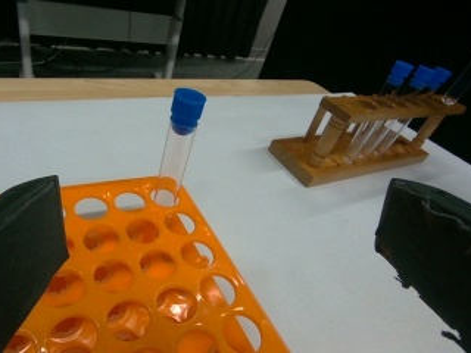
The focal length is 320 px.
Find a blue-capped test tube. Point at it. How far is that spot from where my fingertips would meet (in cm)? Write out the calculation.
Where the fingertips would meet: at (217, 198), depth ≈ 11.4 cm
Blue-capped test tube: at (189, 99), depth ≈ 15.7 cm
Ahead = object depth − fingertip depth = 15.7 − 11.4 = 4.3 cm
Right of the fingertips ≈ -1.0 cm
Down from the fingertips ≈ -4.6 cm
Straight-line distance = √(ahead² + right² + down²) = √(4.3² + (-1.0)² + (-4.6)²) = 6.4 cm
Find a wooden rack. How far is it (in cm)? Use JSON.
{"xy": [312, 155], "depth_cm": 33.1}
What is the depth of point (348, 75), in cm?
114.7
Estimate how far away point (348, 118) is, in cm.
28.1
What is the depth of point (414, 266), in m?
0.074
